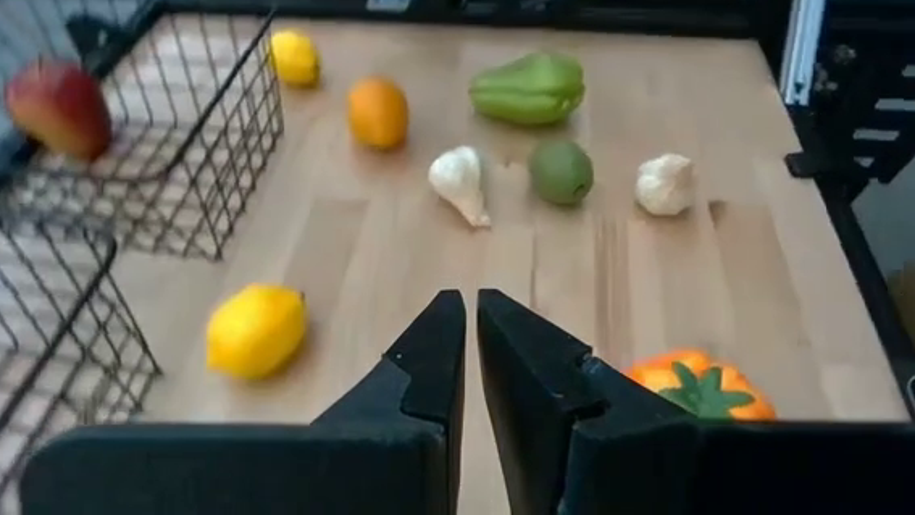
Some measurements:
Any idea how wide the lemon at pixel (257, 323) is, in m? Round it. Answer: About 0.06 metres across.
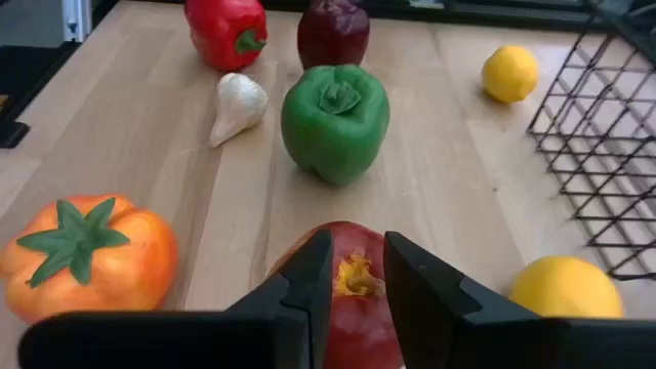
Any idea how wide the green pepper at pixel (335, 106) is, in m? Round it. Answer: About 0.07 metres across.
